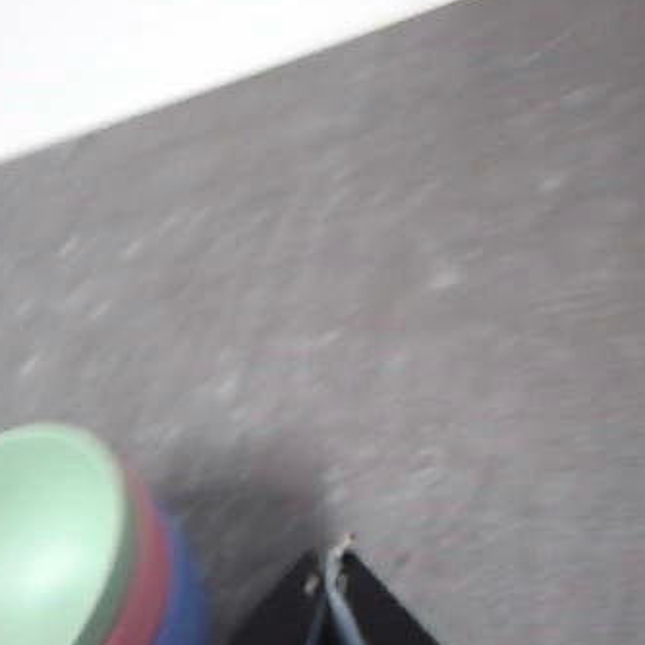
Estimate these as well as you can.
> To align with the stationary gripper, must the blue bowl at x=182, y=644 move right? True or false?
true
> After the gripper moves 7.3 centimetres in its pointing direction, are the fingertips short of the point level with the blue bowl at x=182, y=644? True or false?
true
